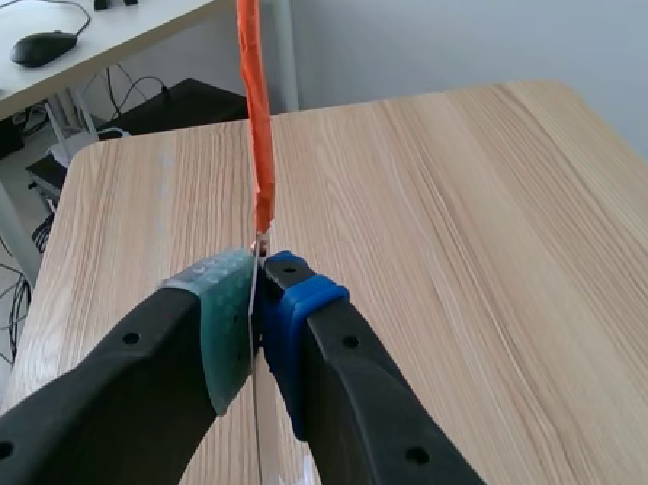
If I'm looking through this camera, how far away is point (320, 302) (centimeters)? 10.0 centimeters.
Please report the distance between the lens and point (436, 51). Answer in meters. 1.041 meters.
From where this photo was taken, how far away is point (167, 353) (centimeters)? 8.9 centimeters.
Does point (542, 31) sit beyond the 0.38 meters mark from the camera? Yes.
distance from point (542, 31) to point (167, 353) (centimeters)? 94.8 centimeters.
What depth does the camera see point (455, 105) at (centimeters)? 68.7 centimeters.
